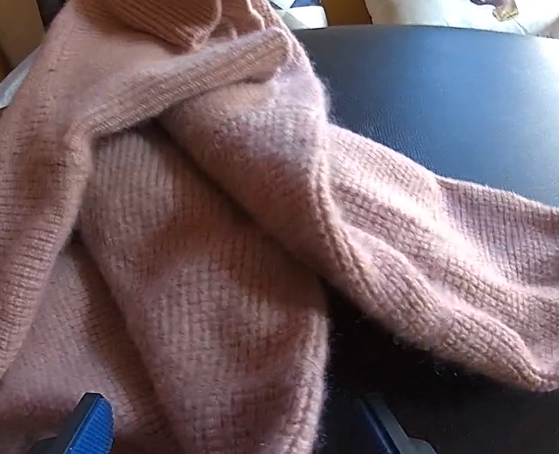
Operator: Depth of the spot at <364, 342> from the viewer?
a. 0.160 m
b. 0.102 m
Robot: a
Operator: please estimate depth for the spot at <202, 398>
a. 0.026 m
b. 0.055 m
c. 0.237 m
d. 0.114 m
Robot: d
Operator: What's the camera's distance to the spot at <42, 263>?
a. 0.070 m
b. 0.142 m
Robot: b
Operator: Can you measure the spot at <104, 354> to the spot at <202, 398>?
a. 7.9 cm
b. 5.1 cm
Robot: b
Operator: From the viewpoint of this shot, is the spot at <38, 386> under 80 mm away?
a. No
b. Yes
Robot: a
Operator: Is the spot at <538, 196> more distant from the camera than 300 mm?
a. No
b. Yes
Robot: a
